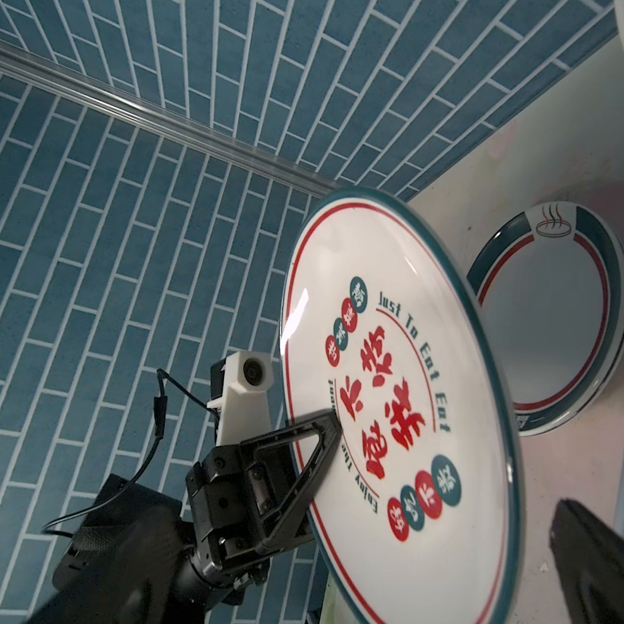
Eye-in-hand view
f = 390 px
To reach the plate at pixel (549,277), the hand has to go right.
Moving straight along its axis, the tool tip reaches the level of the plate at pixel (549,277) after 10.5 in.
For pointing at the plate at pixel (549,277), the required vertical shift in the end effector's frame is down.
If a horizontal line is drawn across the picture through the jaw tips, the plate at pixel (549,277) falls above it.
